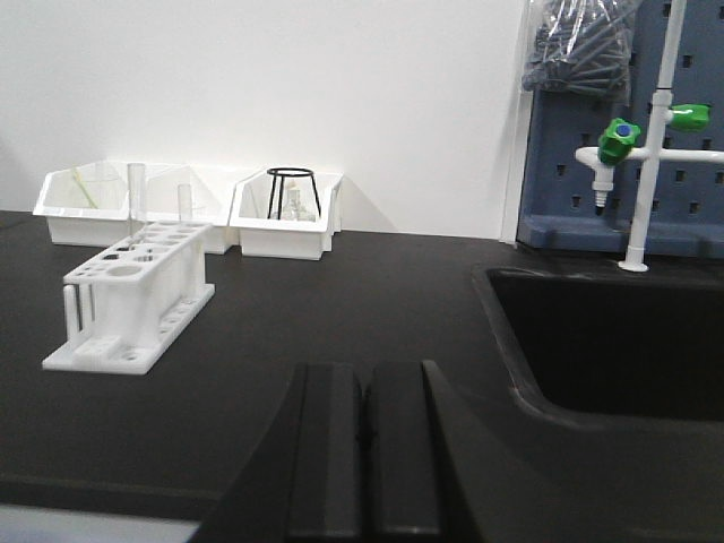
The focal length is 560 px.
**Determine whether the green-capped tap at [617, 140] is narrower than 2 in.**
yes

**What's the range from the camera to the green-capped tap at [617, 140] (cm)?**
68.7

